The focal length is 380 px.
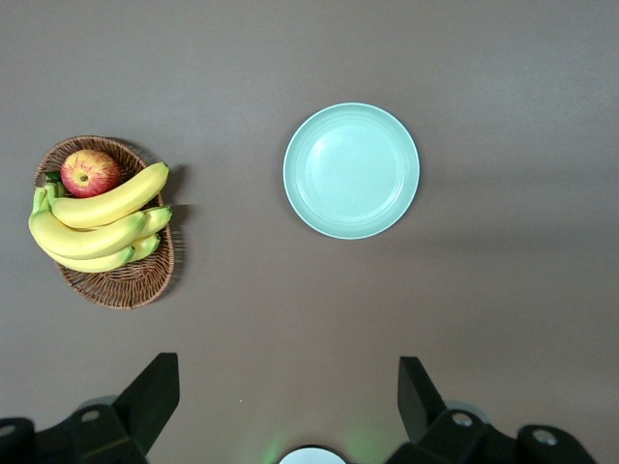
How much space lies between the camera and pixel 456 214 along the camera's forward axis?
0.579 metres

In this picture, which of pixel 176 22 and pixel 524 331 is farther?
pixel 524 331

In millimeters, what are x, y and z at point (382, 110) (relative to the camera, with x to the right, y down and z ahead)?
(98, -176, 523)

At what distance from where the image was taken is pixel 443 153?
1.830ft

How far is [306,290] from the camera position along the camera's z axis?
24.61 inches

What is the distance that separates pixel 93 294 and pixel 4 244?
18.3 cm

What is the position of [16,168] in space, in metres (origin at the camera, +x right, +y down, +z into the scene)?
(-0.478, -0.109, 0.600)

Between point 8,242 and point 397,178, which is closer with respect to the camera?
point 397,178

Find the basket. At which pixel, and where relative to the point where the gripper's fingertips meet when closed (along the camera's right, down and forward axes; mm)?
(122, 285), offset (-310, 21, 465)

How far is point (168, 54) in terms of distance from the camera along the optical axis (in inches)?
21.48

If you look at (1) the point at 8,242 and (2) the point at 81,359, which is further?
(2) the point at 81,359

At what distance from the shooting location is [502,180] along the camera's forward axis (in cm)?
56.3

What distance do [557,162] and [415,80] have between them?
24.5 centimetres

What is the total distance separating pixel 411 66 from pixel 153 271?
512 mm

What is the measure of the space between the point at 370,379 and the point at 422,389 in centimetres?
57.6

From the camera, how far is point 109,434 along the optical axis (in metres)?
0.094

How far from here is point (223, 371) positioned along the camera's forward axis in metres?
0.673

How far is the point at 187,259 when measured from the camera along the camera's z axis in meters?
0.623
